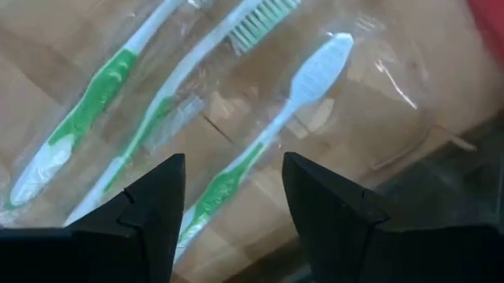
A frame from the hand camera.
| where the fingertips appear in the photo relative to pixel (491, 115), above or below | below |
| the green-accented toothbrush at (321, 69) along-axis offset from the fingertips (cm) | 2 |
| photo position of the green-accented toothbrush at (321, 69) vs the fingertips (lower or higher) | higher |
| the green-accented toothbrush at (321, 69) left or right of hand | right |
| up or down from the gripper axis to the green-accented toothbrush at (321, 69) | up |
